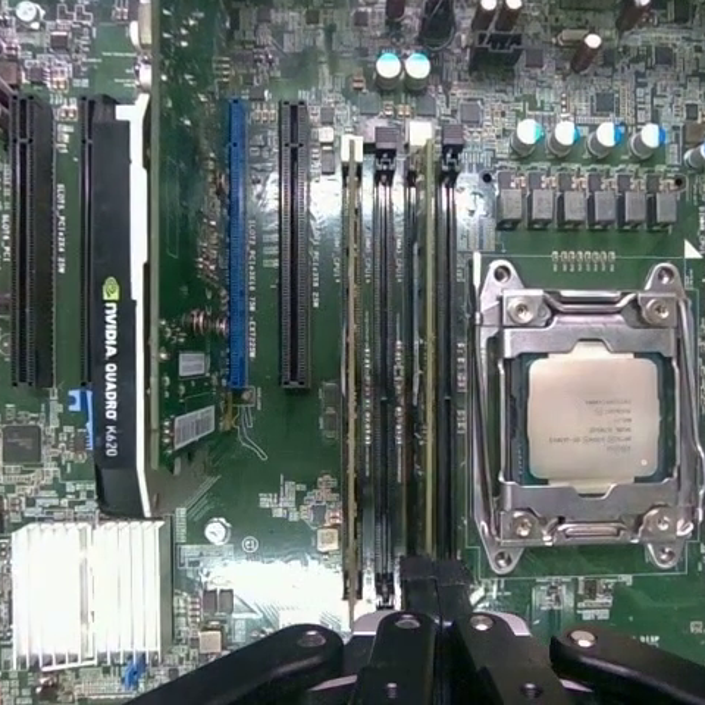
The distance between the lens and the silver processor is 19 cm.
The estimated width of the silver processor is 4 cm.
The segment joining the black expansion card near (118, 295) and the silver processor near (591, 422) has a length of 14 cm.
